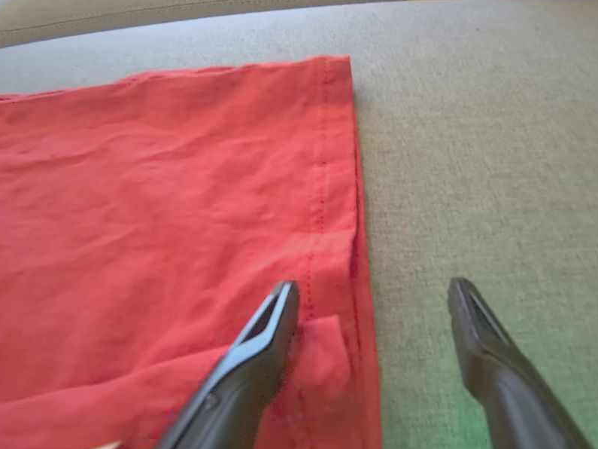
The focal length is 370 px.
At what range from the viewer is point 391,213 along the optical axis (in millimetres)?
141

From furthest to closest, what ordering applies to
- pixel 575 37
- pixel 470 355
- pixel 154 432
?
pixel 575 37, pixel 154 432, pixel 470 355

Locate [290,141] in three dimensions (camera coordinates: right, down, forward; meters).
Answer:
(-0.003, -0.036, 0.167)

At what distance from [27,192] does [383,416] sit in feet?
0.54

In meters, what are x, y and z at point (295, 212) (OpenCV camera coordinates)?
(-0.001, -0.004, 0.139)

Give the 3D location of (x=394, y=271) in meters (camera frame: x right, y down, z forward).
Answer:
(0.034, 0.017, 0.127)

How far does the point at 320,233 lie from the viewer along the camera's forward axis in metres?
0.13

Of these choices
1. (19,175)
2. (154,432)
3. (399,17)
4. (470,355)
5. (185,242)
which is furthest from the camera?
(399,17)

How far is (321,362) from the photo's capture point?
9.8cm

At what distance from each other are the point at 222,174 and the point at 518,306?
0.12 meters

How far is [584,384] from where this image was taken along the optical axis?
94 mm

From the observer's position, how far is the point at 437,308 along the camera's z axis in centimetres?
11.6

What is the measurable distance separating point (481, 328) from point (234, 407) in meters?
0.05

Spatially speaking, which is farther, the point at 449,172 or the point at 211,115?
the point at 211,115

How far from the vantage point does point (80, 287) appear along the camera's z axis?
5.40 inches

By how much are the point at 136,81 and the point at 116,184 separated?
0.06 metres

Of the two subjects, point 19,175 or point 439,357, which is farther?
point 19,175

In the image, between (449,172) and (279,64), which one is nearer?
(449,172)

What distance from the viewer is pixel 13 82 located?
0.26 metres

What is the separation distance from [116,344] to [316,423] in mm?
66

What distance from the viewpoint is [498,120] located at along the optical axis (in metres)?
0.16

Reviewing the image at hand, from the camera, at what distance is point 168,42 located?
0.27 m

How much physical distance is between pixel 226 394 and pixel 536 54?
237 mm
